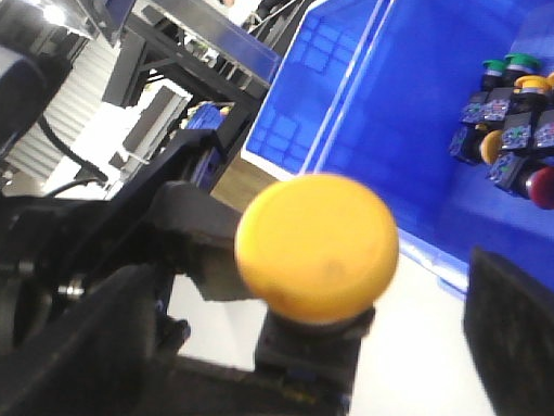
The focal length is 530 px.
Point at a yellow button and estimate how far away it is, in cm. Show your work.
Position in the image: (318, 237)
Endpoints: (235, 249), (397, 249)
Span in the image = 397 - 235 = 162 px
Physical span ≈ 3.7 cm
Depth = focal length * physical span / span in the image = 530 * 3.7 / 162 = 12.1 cm
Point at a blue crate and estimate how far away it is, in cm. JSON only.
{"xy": [337, 28], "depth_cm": 102.6}
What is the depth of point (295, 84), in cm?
103.1
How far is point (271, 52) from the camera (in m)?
1.059
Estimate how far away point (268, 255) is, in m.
0.119
